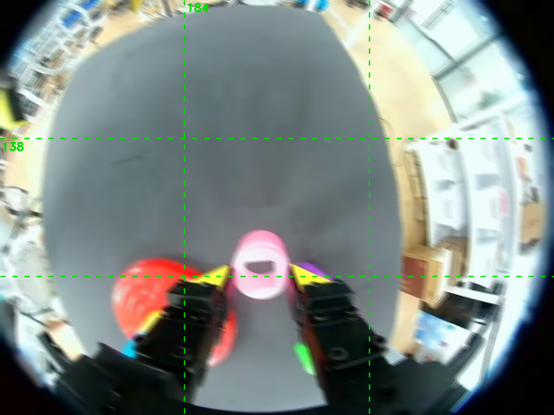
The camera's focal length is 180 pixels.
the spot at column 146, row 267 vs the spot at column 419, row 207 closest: spot at column 146, row 267
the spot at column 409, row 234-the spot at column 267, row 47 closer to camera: spot at column 267, row 47
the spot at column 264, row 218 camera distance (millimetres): 201
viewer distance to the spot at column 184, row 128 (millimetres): 194
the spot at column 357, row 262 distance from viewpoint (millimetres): 211
